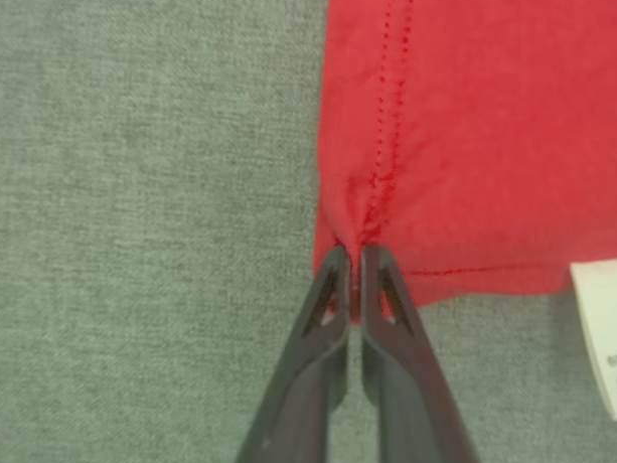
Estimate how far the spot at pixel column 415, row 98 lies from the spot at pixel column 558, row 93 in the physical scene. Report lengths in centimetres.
3.3 centimetres
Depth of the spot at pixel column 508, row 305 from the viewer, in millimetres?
110 millimetres
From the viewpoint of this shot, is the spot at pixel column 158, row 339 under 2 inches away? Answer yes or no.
No
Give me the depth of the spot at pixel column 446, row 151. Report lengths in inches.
4.3 inches
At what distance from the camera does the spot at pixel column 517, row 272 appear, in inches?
4.3 inches
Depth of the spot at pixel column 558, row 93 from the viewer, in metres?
0.107 metres
